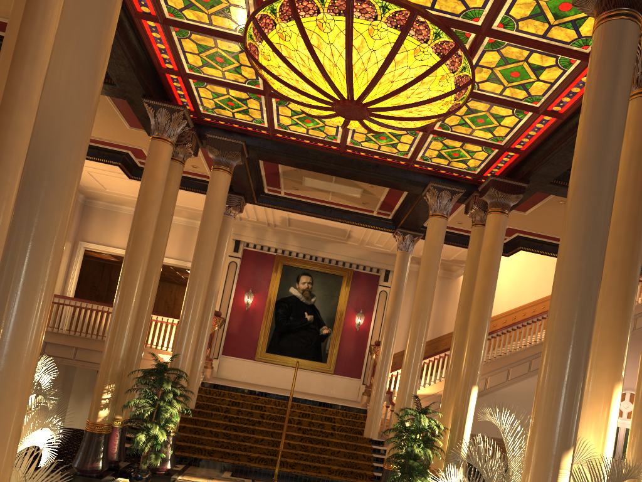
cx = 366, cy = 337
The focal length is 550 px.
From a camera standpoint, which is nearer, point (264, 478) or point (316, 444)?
point (264, 478)

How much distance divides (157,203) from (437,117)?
4.44 m

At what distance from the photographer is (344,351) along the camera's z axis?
17625 mm

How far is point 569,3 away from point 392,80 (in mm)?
2001

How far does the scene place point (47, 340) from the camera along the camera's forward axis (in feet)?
43.1

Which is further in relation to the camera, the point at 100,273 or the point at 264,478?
the point at 100,273

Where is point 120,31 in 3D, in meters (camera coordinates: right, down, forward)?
(-3.12, -3.86, 6.88)

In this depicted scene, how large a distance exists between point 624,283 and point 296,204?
9.47 m

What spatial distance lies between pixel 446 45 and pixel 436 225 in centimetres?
395

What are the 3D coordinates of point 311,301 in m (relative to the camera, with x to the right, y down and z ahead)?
(-1.71, -1.18, 17.55)

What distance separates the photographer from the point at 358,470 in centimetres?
1154

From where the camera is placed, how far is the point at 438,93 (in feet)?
22.1

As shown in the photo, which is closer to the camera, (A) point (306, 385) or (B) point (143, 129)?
(B) point (143, 129)

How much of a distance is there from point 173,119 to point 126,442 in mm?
6198

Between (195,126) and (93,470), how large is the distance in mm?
5952

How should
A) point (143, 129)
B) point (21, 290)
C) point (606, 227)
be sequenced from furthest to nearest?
point (143, 129), point (606, 227), point (21, 290)

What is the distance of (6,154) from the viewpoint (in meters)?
4.46

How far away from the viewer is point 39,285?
3.68 m

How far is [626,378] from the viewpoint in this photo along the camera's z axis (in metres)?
19.0

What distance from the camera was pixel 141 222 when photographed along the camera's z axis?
8367 mm

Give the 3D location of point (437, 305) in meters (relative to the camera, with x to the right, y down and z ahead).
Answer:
(2.45, -1.08, 18.32)

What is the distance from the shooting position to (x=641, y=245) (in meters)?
5.08

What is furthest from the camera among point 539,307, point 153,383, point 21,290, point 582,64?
point 539,307
